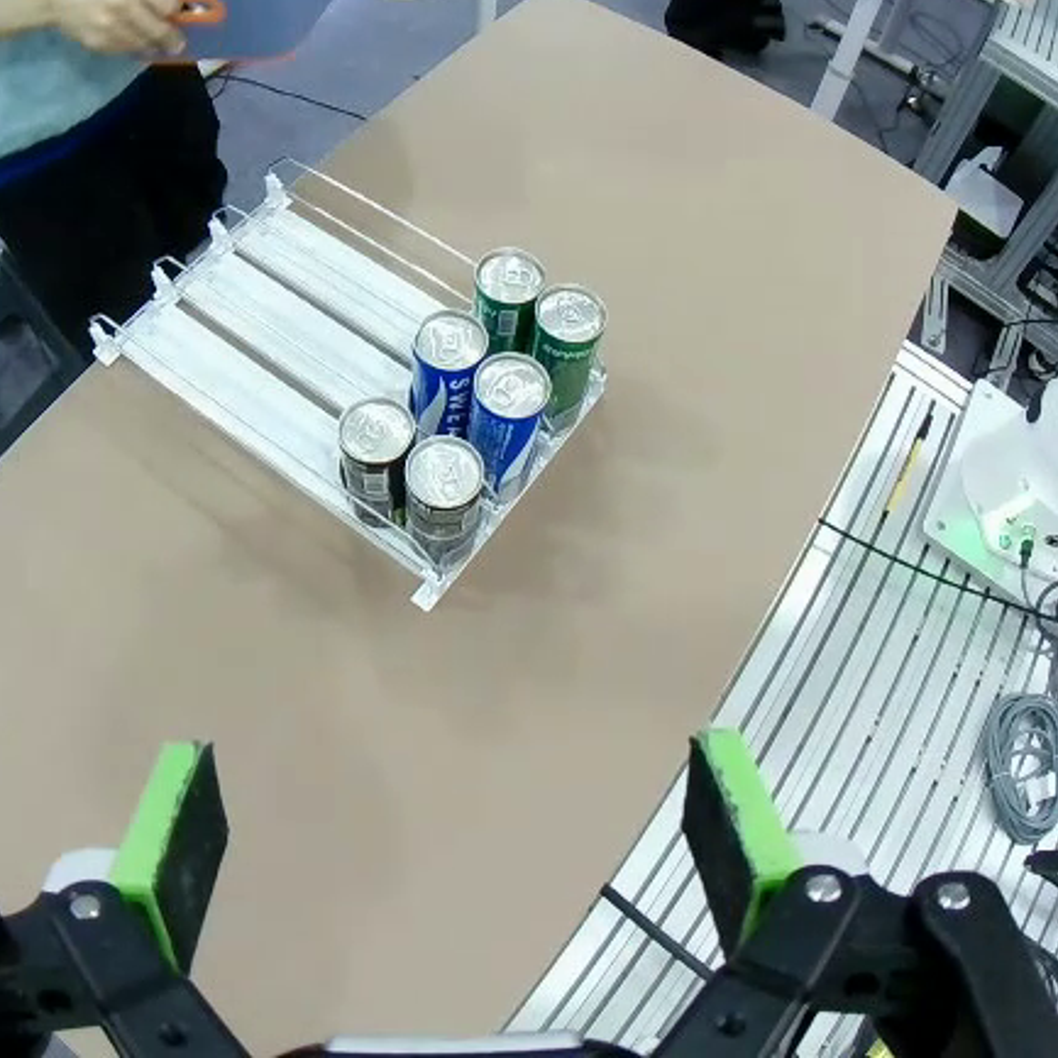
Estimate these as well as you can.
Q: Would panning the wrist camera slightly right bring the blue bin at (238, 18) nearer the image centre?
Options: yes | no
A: no
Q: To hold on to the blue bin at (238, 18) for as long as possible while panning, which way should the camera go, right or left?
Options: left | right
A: left
